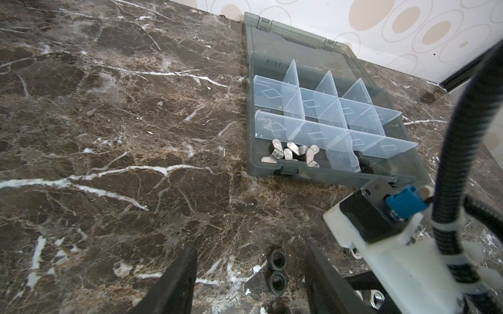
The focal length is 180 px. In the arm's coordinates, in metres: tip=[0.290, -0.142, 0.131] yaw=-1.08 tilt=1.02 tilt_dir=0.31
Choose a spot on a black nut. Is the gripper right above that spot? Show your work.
Black nut: pixel (276, 278)
Going straight down, the gripper lands at: (218, 260)
Error right in the picture ≈ 0.068 m
Error up in the picture ≈ -0.017 m
Picture right, in the arm's axes = (cos(yaw), sin(yaw)) = (cos(-1.08), sin(-1.08)) = (0.471, -0.882)
Picture up, in the arm's axes = (-sin(yaw), cos(yaw)) = (0.882, 0.471)
Move = error right * picture right + error up * picture up = 0.068 * (0.471, -0.882) + (-0.017) * (0.882, 0.471) = (0.017, -0.068) m
Target = tip + move = (0.290, -0.142) + (0.017, -0.068) = (0.307, -0.210) m
Distance to move = sqrt(0.017^2 + (-0.068)^2) = 0.070 m
Lined up (within 0.02 m)? 0.070 >= 0.02, so no
